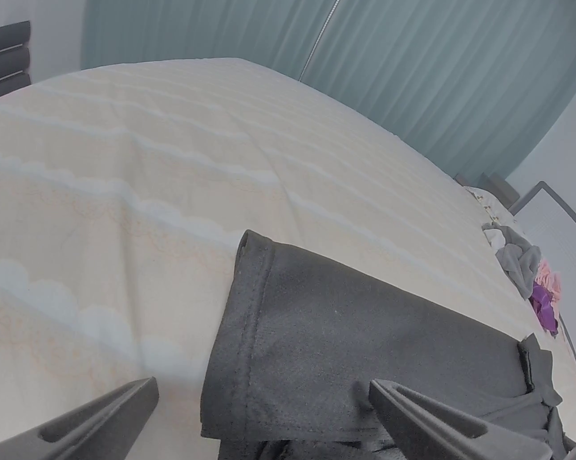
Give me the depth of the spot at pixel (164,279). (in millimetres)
Looks like 99 mm.

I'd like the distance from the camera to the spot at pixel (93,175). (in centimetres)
Close to 12.6 cm.

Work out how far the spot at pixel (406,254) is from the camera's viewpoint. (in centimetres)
Maybe 23.6 cm.

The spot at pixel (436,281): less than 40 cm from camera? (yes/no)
yes

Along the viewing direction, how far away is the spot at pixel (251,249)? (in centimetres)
Looks like 12.3 cm.

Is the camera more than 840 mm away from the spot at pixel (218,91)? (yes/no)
no

